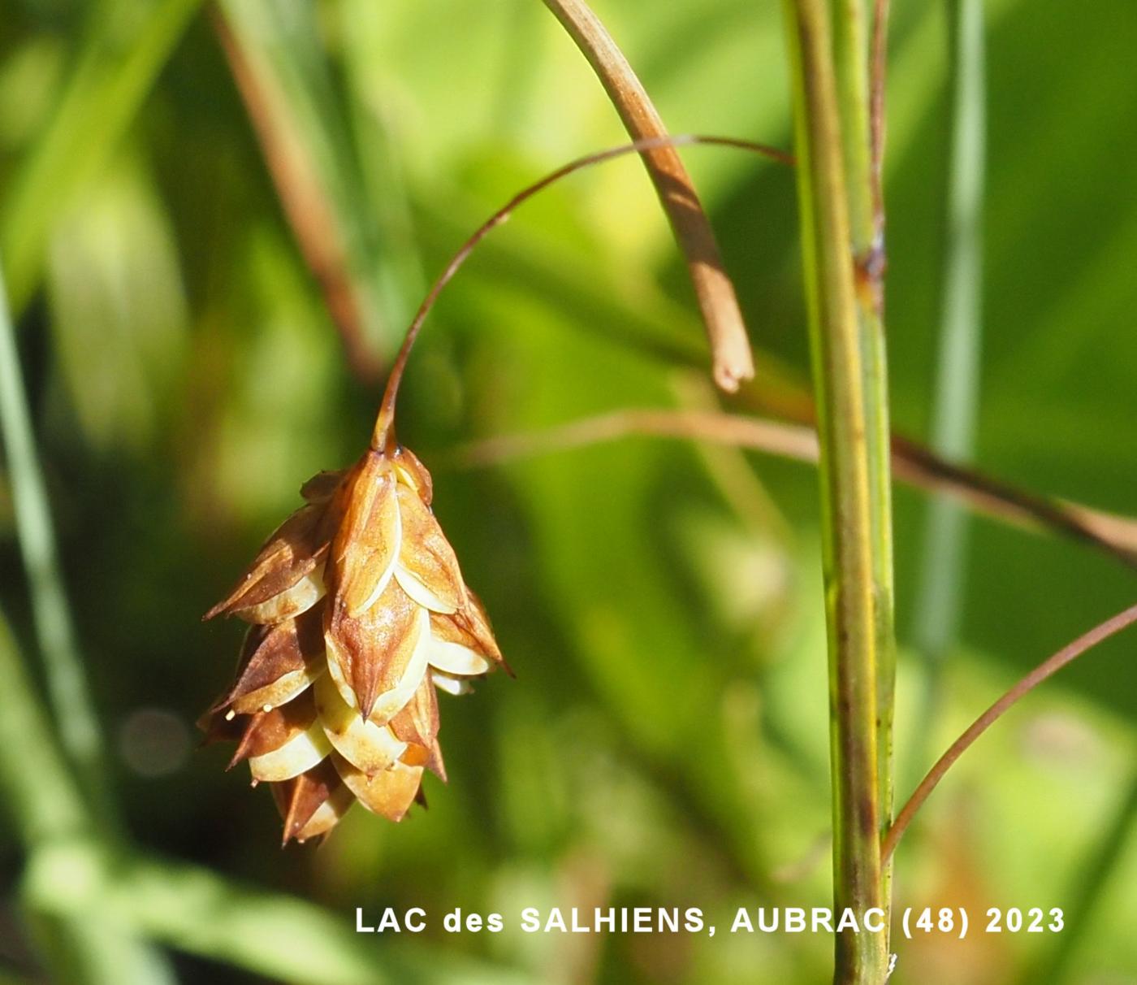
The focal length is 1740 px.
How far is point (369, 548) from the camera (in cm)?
5.5
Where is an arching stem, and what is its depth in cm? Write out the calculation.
Position in the image: (497, 219)
Edges: (371, 440), (732, 136)
Span in pixels = √((732 - 371)² + (440 - 136)²) = 472 px
Real span ≈ 1.5 cm
Distance from the camera = focal length · real span / span in pixels = 1740 · 1.5 / 472 = 5.5 cm
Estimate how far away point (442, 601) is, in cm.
5.6
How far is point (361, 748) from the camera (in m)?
0.058
